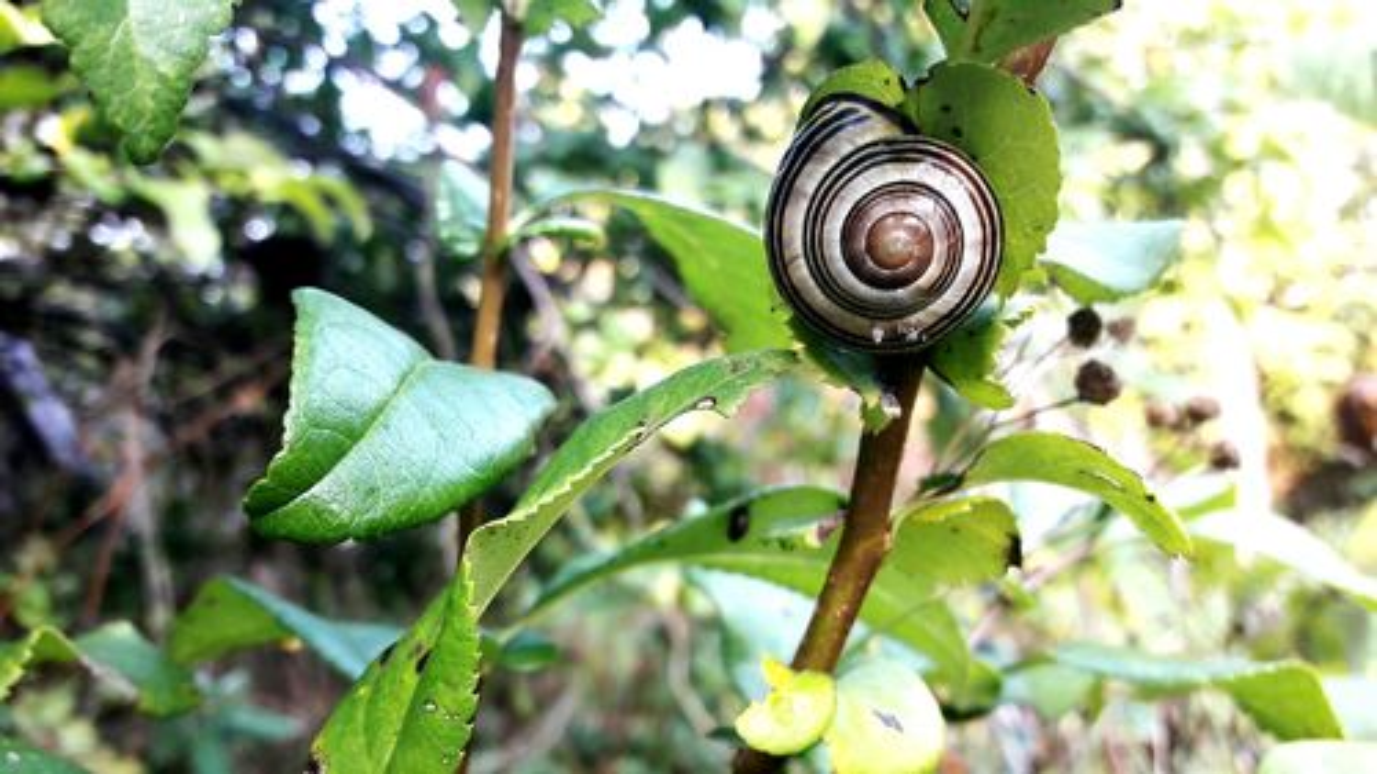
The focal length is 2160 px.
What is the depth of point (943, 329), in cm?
18.8
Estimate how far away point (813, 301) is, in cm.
18.9
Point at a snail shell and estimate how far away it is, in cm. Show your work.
Position in the image: (879, 229)
Edge pixels: (811, 117), (945, 331)
Span in the image = sqrt((945 - 811)^2 + (331 - 117)^2) = 252 px
Actual span: about 2.2 cm
Distance from the camera = focal length * actual span / span in the image = 2160 * 2.2 / 252 = 18.9 cm
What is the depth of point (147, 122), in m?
0.188
